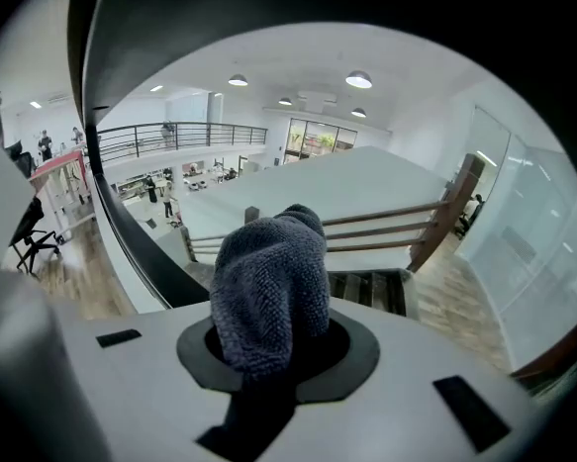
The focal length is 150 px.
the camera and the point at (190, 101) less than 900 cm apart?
Yep
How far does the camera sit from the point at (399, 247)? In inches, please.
52.7 in, roughly.
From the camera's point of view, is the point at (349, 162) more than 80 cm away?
Yep
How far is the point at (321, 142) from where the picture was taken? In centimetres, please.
Around 638.2 cm.
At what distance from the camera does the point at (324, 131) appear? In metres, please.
6.049 m from the camera.
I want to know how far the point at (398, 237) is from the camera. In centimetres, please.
130.0 cm or so.
